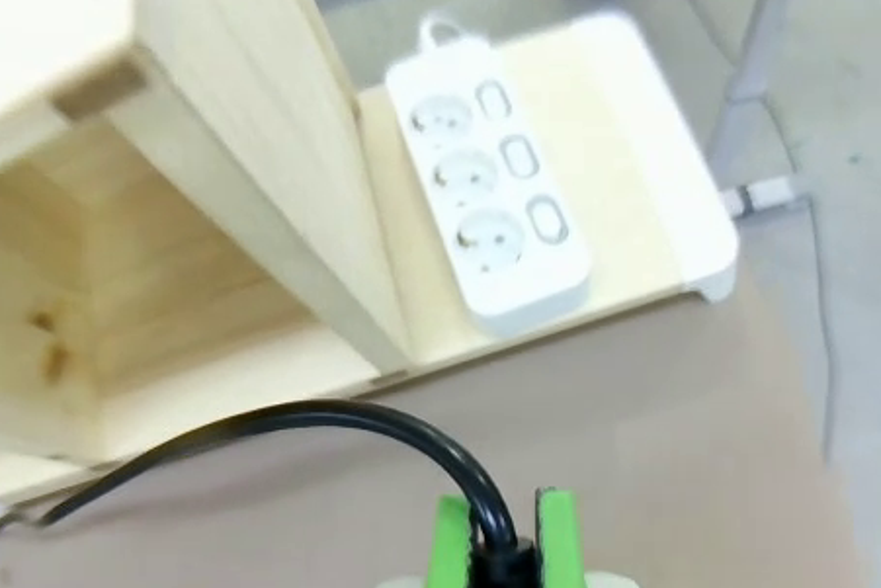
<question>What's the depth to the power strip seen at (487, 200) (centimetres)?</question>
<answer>Depth: 37.9 cm.</answer>
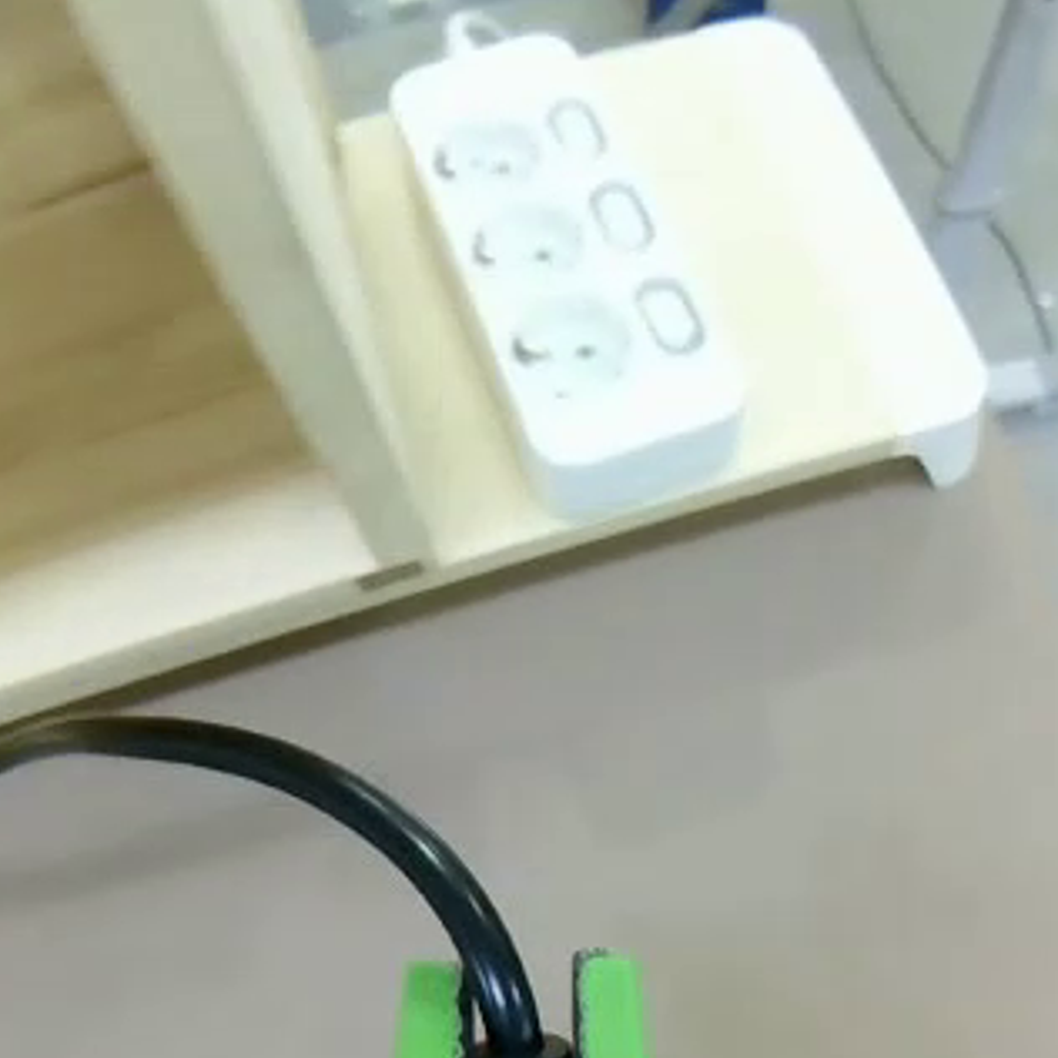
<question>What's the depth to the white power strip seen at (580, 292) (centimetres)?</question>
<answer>Depth: 37.0 cm.</answer>
